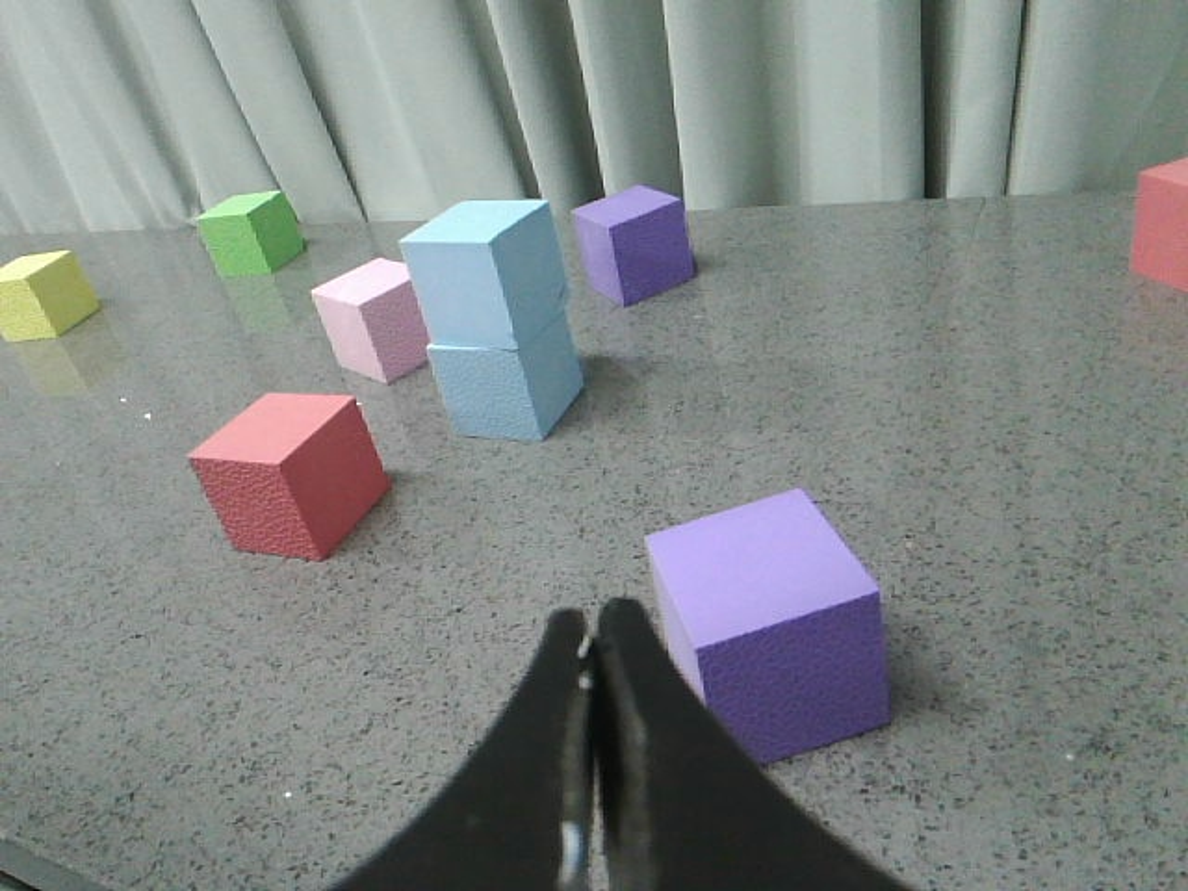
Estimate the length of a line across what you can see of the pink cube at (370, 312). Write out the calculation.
Real span ≈ 8.4 cm
Opposite edges: (354, 269), (395, 378)
Span in the image = √((395 - 354)² + (378 - 269)²) = 116 px
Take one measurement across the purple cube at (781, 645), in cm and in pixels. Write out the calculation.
Real span ≈ 8.3 cm
Opposite edges: (737, 508), (814, 746)
Span in the image = √((814 - 737)² + (746 - 508)²) = 250 px
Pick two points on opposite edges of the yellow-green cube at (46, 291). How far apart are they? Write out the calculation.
Real span ≈ 7.7 cm
Opposite edges: (41, 253), (52, 336)
Span in the image = √((52 - 41)² + (336 - 253)²) = 84 px
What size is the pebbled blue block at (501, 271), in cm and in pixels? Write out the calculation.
Real span ≈ 8.2 cm
Opposite edges: (416, 290), (561, 259)
Span in the image = √((561 - 416)² + (290 - 259)²) = 148 px
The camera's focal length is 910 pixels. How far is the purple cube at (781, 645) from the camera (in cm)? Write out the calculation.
Distance = focal length × real span / span in the image = 910 × 8.3 / 250 = 30.2 cm
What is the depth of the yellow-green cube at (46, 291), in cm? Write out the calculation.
Distance = focal length × real span / span in the image = 910 × 7.7 / 84 = 83.4 cm
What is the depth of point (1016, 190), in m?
0.675
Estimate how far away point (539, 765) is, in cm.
7.7
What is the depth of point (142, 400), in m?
0.680
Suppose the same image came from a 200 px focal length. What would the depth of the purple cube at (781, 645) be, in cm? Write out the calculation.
Distance = focal length × real span / span in the image = 200 × 8.3 / 250 = 6.6 cm
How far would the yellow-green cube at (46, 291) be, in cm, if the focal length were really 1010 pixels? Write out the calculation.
Distance = focal length × real span / span in the image = 1010 × 7.7 / 84 = 92.6 cm
